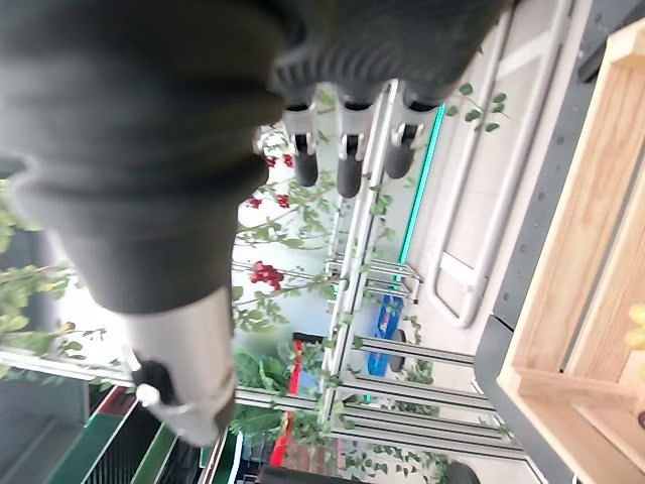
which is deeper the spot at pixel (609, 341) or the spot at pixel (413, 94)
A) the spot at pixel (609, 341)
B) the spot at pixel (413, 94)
A
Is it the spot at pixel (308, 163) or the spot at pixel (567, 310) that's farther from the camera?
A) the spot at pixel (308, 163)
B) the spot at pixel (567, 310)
B
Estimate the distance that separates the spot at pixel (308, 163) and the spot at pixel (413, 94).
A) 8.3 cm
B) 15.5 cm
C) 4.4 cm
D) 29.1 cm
A
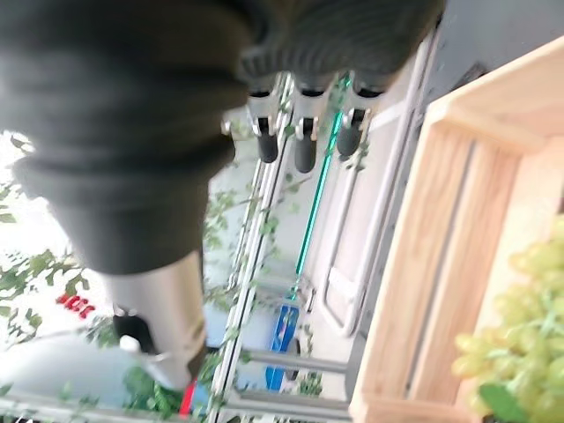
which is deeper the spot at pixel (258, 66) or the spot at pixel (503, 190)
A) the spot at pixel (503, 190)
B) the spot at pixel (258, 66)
A
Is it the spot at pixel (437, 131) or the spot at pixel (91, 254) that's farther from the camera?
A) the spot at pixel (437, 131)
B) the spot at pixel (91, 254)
A
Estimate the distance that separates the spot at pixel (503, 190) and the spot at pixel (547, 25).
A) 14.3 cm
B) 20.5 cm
B
